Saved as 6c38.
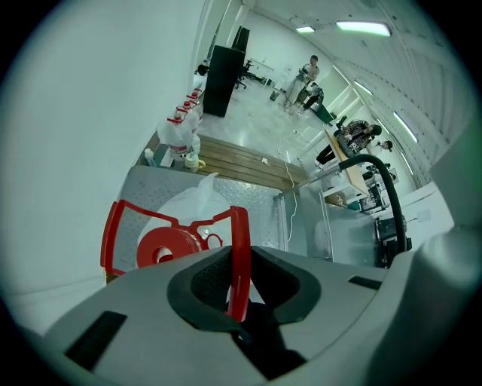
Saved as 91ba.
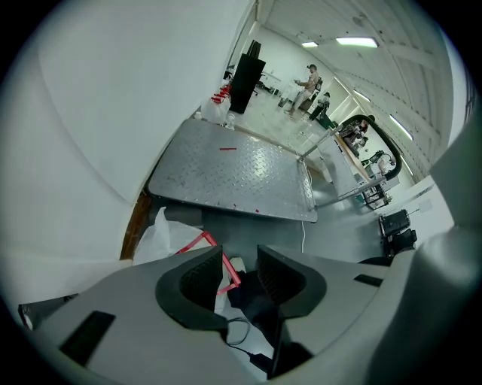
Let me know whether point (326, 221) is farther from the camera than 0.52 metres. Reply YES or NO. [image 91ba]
YES
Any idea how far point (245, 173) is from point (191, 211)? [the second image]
about 0.38 metres
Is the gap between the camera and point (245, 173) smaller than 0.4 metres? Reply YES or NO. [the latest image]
NO
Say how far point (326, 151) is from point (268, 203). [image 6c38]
about 2.35 metres
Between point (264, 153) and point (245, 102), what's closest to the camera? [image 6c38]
point (264, 153)
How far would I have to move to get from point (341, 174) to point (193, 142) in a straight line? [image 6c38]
about 3.56 metres
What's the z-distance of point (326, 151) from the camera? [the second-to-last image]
about 2.08 metres
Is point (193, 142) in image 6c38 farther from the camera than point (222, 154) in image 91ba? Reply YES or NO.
YES
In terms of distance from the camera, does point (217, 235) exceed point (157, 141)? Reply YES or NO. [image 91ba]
YES
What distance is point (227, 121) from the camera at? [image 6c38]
about 1.75 metres
